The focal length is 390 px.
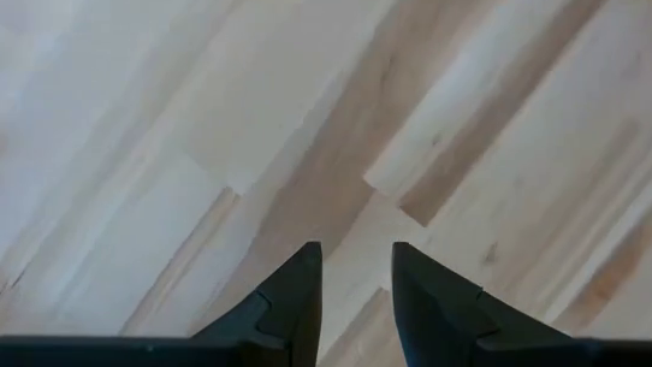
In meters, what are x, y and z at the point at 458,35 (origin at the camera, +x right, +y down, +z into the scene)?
(0.070, -0.078, 0.206)

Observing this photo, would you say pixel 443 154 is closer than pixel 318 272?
No

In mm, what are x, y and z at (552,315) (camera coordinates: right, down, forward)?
(124, 72, 210)

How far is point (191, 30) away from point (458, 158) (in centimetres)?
15.8

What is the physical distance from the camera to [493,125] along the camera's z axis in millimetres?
207

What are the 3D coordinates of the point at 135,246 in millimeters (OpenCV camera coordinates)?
(-106, 35, 214)

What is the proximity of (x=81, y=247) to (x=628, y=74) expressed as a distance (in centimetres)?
31.0

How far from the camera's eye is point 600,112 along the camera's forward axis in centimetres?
20.6

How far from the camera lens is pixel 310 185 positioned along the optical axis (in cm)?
21.1

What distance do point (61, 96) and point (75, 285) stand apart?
0.344 ft

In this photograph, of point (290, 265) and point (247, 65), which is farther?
point (247, 65)

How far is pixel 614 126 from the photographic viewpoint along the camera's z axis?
0.676ft

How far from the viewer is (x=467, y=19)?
0.206 meters

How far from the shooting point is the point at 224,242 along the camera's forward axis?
8.36 inches

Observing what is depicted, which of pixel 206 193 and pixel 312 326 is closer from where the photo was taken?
pixel 312 326

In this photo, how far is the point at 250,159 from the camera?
0.692 feet

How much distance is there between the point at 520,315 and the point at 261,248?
0.163 m

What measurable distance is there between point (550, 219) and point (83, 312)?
0.263 m

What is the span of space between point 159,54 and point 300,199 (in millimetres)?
109

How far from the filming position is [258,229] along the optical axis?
21.2 cm

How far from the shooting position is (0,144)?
0.213m
